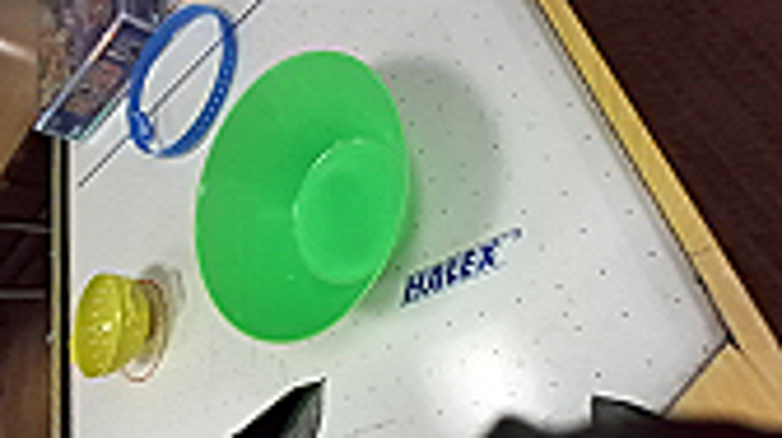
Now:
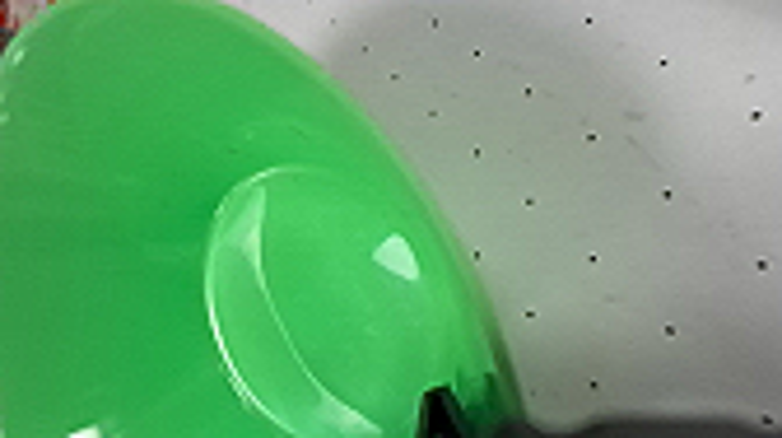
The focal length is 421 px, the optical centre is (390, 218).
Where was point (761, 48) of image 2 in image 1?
[537, 106]
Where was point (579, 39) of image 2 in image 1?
[491, 77]
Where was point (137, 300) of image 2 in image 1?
[259, 121]
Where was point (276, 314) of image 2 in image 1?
[321, 154]
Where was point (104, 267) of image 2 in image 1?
[252, 100]
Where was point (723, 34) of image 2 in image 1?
[531, 97]
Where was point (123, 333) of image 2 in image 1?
[249, 134]
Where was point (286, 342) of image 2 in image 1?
[321, 168]
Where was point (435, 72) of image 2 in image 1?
[436, 66]
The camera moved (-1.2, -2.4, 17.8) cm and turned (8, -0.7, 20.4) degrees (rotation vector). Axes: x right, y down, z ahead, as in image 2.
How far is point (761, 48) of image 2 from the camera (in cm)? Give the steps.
In image 1: (537, 106)
Lens distortion: small
Without the rotation = (537, 106) rotated by (-8, 0.7, -20.4) degrees = (501, 122)
Disparity in x = 501 - 761 = -260 px
Pixels from centre = 501 - 390 = 111 px
Depth = (focal length · move right - pixels from centre · move ahead) / disparity = (421 · (-1.2) - 111 · 17.8) / (-260) = (-505.2 - 1975.8) / (-260) = -2481 / (-260) = 9.5 cm
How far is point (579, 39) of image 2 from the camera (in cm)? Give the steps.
In image 1: (491, 77)
Lens distortion: small
Without the rotation = (491, 77) rotated by (-8, 0.7, -20.4) degrees = (449, 113)
Disparity in x = 449 - 579 = -130 px
Pixels from centre = 449 - 390 = 59 px
Depth = (focal length · move right - pixels from centre · move ahead) / disparity = (421 · (-1.2) - 59 · 17.8) / (-130) = (-505.2 - 1050.2) / (-130) = -1555.4 / (-130) = 12.0 cm
